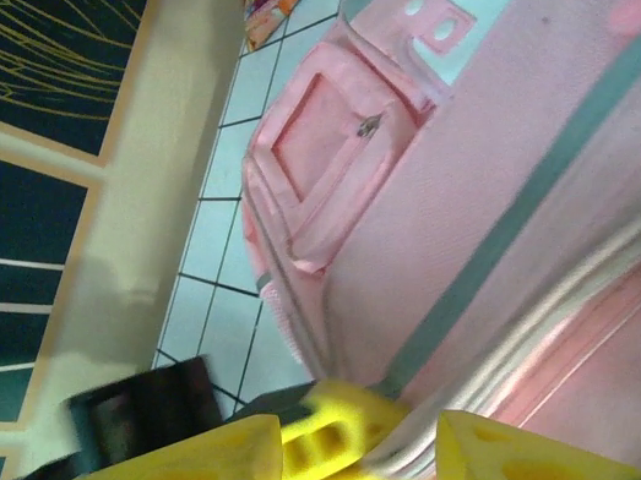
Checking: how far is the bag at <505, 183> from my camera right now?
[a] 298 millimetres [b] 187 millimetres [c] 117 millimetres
[b]
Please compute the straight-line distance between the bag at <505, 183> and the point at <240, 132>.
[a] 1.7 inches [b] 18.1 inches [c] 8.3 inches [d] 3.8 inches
[b]
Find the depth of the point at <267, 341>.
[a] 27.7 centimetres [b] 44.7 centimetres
[b]
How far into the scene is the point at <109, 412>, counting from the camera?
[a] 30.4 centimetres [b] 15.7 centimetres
[b]
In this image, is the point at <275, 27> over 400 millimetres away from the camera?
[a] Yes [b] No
[a]
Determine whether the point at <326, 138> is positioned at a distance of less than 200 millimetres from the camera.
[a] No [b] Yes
[a]
